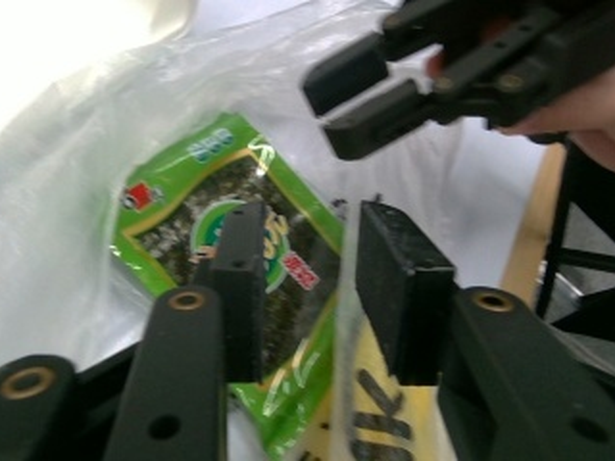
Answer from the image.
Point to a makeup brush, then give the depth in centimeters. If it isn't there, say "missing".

missing

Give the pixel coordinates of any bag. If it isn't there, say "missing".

[37, 221]

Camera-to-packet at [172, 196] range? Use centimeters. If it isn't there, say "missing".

19.6 centimeters

